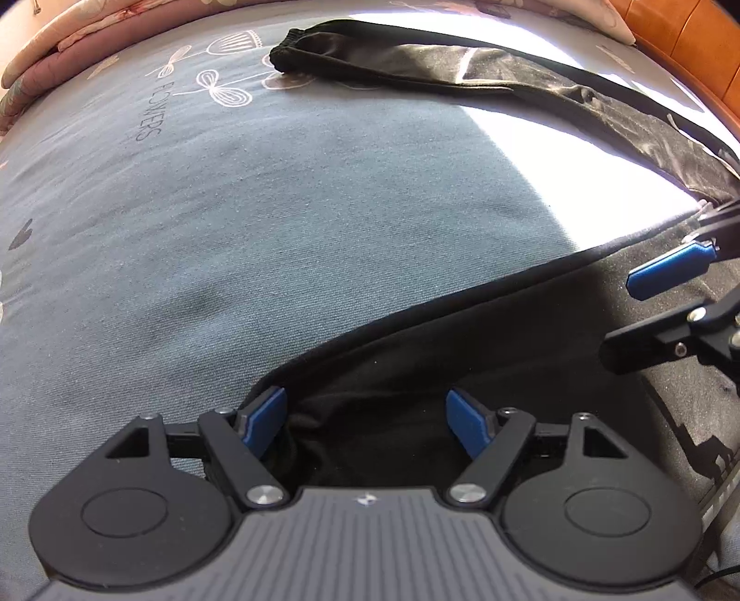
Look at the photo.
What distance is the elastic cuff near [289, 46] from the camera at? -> Roughly 27.3 cm.
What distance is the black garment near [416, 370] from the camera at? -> Roughly 15.9 cm.
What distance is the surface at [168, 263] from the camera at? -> Roughly 18.6 cm.
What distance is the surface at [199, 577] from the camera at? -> Roughly 3.4 cm.
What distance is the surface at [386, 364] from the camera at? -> Roughly 15.9 cm.
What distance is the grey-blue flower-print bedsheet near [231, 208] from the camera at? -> Roughly 20.6 cm.
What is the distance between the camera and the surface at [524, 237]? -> Roughly 20.4 cm.
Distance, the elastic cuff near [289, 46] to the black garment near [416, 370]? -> Roughly 33.8 cm.
